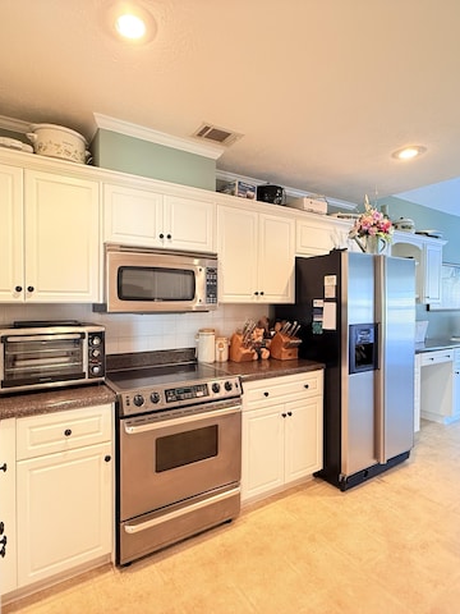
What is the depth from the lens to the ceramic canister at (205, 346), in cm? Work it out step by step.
Edges: (205, 328), (205, 363)
Actual size across the view ≈ 28.6 cm
Size in pixels = 363 − 328 = 35 px
Focal length ≈ 330 px
Distance from the camera = focal length × actual size ÷ size in pixels = 330 × 28.6 ÷ 35 = 269.7 cm
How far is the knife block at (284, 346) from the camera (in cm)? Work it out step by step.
Edges: (268, 346), (299, 346)
Actual size across the view ≈ 26.2 cm
Size in pixels = 299 − 268 = 31 px
Distance from the camera = focal length × actual size ÷ size in pixels = 330 × 26.2 ÷ 31 = 278.9 cm
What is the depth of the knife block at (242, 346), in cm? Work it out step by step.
Edges: (239, 332), (239, 362)
Actual size across the view ≈ 24.9 cm
Size in pixels = 362 − 332 = 30 px
Distance from the camera = focal length × actual size ÷ size in pixels = 330 × 24.9 ÷ 30 = 273.9 cm
